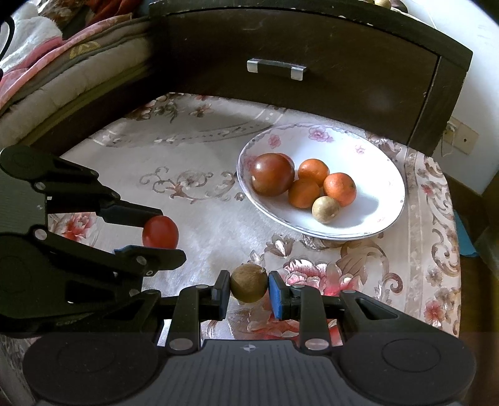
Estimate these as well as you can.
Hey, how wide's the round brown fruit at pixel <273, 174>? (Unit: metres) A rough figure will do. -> 0.04 metres
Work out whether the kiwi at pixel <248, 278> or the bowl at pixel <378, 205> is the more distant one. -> the bowl
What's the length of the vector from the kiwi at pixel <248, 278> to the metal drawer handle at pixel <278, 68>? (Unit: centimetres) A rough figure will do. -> 30 centimetres
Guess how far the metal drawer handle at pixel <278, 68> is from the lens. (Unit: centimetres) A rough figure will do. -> 29 centimetres
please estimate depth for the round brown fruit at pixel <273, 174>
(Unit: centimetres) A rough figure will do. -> 21 centimetres
